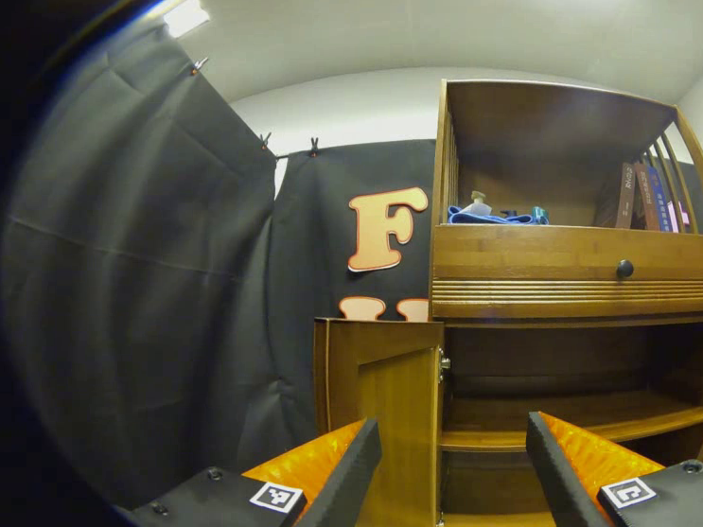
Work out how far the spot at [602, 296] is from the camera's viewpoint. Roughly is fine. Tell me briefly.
Around 12 inches.
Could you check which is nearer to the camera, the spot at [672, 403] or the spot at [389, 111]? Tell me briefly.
Pretty sure it's the spot at [672, 403].
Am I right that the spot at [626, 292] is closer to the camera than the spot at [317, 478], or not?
No.
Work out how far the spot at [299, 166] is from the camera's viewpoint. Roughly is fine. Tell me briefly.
About 49 inches.
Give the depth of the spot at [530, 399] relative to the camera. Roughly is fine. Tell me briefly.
It's about 21 inches away.
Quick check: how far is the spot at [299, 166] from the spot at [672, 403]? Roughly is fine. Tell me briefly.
Close to 60 inches.
